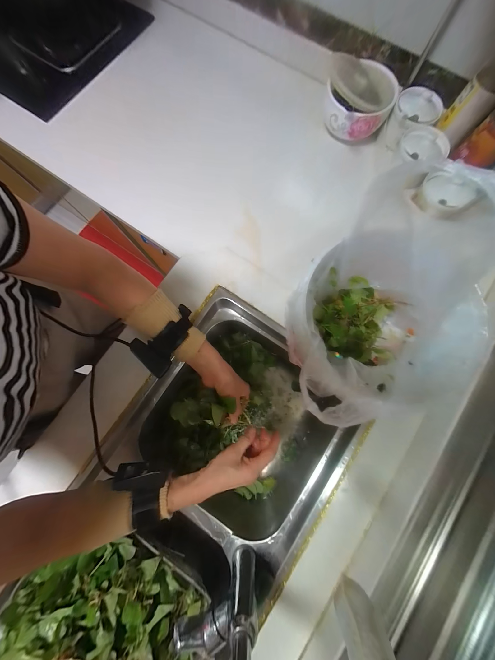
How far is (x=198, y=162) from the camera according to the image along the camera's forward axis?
1098 millimetres

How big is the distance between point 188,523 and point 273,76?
133.5 cm

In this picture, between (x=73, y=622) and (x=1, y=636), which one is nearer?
(x=73, y=622)

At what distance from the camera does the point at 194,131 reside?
0.98m

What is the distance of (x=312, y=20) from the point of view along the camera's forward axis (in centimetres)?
47.7

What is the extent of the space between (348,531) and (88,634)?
45.6cm

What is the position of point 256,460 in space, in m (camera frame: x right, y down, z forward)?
(0.014, 0.215, 0.354)

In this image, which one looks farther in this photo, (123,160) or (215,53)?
(123,160)

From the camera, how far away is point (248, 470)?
1.145 feet

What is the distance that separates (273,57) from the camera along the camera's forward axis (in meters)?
0.59

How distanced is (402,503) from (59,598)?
594 mm

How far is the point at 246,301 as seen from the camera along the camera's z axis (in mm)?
456

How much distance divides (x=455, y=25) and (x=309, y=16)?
11.31 inches

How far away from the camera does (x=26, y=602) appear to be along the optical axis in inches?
13.99

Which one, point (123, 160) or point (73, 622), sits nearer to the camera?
point (73, 622)

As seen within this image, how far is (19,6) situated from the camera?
0.67 m

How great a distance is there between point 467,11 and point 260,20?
428 millimetres

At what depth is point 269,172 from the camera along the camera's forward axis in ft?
3.08

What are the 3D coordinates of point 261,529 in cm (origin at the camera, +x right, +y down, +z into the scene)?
(2.9, 39.7, 42.9)

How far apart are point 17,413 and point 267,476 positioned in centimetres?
50.2

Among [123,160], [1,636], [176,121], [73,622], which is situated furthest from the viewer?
[123,160]

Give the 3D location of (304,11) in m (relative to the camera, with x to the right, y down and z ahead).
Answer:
(0.122, -0.681, 0.461)

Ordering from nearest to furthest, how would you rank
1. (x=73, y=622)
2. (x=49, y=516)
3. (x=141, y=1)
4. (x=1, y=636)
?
(x=49, y=516)
(x=73, y=622)
(x=1, y=636)
(x=141, y=1)
